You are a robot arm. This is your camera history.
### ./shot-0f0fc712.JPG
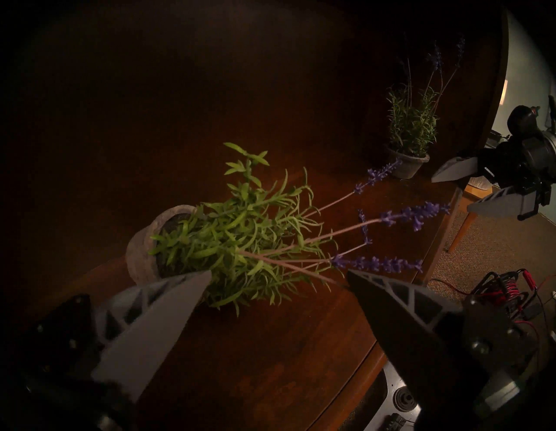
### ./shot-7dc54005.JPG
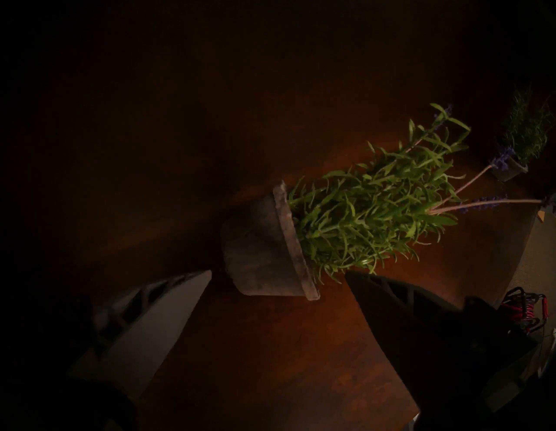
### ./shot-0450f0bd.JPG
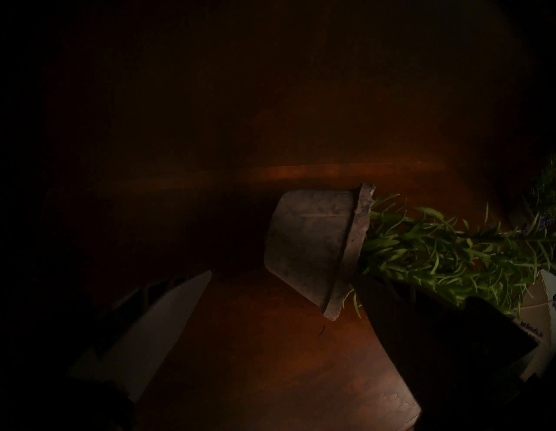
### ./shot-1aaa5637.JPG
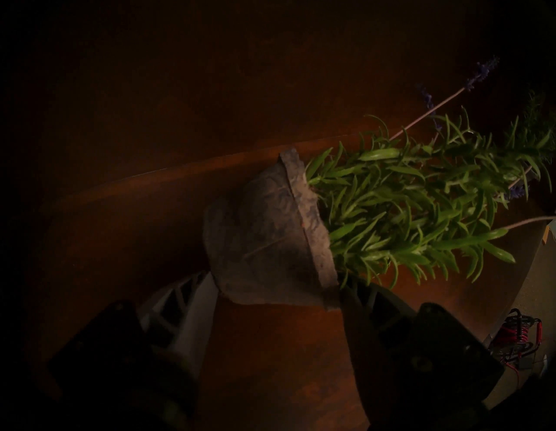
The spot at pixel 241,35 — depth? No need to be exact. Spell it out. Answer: fourteen centimetres
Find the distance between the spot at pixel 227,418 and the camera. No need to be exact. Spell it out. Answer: eleven centimetres
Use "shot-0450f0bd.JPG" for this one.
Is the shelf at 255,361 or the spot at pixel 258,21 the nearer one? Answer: the spot at pixel 258,21
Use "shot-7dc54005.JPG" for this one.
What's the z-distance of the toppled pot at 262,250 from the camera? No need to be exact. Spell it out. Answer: fourteen centimetres
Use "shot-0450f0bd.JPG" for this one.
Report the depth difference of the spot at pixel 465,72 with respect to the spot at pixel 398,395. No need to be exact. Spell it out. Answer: three centimetres
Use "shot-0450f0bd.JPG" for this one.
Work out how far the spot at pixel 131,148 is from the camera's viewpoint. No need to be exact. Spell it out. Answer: sixteen centimetres
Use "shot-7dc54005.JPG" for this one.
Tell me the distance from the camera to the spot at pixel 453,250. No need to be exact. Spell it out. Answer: twenty-four centimetres
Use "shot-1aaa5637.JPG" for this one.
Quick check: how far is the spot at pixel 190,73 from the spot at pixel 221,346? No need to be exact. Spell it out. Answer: twenty centimetres
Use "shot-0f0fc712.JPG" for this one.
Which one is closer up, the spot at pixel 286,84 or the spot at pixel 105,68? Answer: the spot at pixel 105,68
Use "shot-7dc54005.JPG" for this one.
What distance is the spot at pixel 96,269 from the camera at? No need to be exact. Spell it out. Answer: nineteen centimetres
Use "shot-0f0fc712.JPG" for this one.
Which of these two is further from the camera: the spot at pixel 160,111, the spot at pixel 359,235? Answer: the spot at pixel 359,235
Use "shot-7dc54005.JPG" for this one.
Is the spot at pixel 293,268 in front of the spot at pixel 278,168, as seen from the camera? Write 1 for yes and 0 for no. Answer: 1
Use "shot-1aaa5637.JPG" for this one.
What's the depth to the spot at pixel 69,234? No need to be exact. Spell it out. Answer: sixteen centimetres
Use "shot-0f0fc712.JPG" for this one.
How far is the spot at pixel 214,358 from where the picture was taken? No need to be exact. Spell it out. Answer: seventeen centimetres
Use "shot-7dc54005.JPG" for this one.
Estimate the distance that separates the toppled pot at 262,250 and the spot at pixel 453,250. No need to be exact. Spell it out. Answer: twenty-five centimetres
